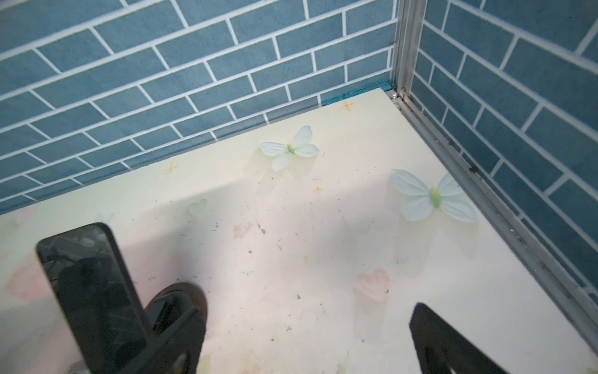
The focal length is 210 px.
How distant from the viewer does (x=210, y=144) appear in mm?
449

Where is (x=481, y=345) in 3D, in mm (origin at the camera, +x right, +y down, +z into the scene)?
(168, 133, 198)

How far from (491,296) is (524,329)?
0.104 feet

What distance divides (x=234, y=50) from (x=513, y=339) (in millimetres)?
510

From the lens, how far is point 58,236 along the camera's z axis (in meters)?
0.180

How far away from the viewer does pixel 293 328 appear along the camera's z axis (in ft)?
0.768

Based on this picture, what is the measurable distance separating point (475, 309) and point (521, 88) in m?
0.243

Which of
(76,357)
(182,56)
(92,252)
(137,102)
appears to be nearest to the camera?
(92,252)

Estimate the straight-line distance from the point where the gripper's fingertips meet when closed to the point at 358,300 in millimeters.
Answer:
166

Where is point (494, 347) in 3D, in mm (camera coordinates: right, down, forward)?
(179, 133, 196)

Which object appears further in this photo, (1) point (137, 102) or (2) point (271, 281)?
(1) point (137, 102)

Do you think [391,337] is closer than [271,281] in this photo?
Yes

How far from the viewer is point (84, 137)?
1.381ft

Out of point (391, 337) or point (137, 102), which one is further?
point (137, 102)

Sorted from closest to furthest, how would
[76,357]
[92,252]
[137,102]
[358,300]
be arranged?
[92,252] < [358,300] < [76,357] < [137,102]

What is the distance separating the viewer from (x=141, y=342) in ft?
0.629

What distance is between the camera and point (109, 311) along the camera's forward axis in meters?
0.188

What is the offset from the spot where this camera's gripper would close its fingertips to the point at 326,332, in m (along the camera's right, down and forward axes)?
(0.025, 0.087, 0.133)

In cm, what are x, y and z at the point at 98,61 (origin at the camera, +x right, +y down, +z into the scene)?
(-32.8, -19.9, 33.7)

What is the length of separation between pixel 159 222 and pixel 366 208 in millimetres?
345

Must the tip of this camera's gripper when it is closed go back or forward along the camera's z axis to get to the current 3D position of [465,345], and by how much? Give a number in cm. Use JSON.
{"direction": "back", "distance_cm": 2.5}

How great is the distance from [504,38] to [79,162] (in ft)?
2.514

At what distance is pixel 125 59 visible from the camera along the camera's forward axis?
13.47 inches

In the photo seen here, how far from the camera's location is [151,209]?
385 millimetres

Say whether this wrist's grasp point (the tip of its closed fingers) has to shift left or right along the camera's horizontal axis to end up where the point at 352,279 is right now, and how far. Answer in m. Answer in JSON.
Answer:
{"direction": "right", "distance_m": 0.059}

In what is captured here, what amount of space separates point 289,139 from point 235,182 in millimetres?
127

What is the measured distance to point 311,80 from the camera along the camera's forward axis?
0.433m
